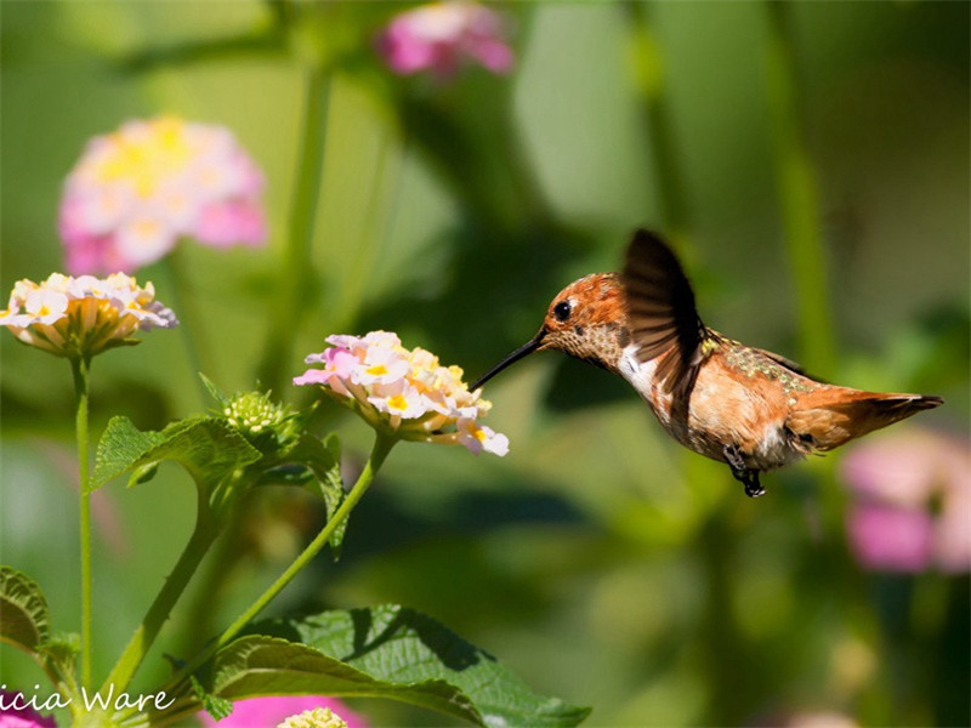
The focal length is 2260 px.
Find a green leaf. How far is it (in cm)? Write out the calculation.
Location: (172, 444)
Edges: (97, 453), (255, 448)
Size in the image = √((255 - 97)² + (453 - 448)²) = 158 px
Real size ≈ 2.2 cm
Depth = focal length · real size / size in the image = 2260 · 2.2 / 158 = 31.5 cm
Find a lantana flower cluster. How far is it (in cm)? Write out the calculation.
Location: (403, 392)
Edges: (308, 356), (507, 441)
Size in the image = √((507 - 308)² + (441 - 356)²) = 216 px
Real size ≈ 3.3 cm
Depth = focal length · real size / size in the image = 2260 · 3.3 / 216 = 34.5 cm
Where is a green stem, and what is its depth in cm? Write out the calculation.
Location: (85, 507)
Edges: (83, 354), (87, 684)
Size in the image = √((87 - 83)² + (684 - 354)²) = 330 px
Real size ≈ 5.0 cm
Depth = focal length · real size / size in the image = 2260 · 5.0 / 330 = 34.2 cm
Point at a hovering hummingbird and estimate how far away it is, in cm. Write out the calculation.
Location: (705, 371)
Edges: (556, 299), (866, 433)
Size in the image = √((866 - 556)² + (433 - 299)²) = 338 px
Real size ≈ 6.2 cm
Depth = focal length · real size / size in the image = 2260 · 6.2 / 338 = 41.5 cm
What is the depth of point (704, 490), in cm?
56.6
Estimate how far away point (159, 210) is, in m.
0.548
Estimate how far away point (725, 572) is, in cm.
56.5
